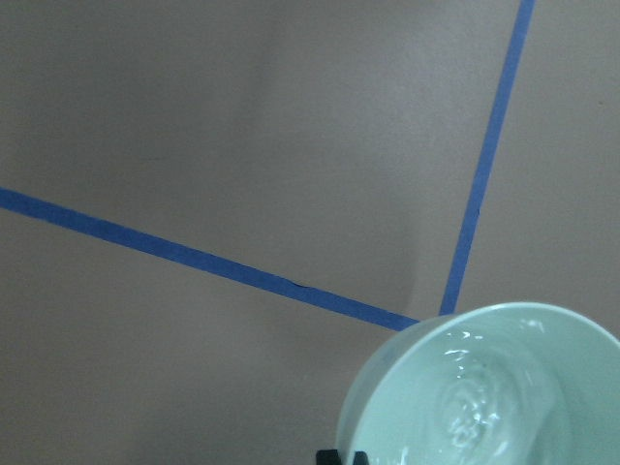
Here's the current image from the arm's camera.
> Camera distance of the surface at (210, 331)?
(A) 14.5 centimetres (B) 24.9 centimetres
B
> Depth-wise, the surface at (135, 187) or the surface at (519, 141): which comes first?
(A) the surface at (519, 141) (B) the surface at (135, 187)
B
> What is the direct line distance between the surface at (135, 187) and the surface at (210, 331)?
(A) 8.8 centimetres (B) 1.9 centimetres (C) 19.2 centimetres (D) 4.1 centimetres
A
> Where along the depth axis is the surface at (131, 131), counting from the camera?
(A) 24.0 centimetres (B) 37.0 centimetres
A
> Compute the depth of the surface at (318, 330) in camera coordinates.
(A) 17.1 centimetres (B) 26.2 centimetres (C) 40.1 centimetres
B
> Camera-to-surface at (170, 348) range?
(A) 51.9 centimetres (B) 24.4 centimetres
B
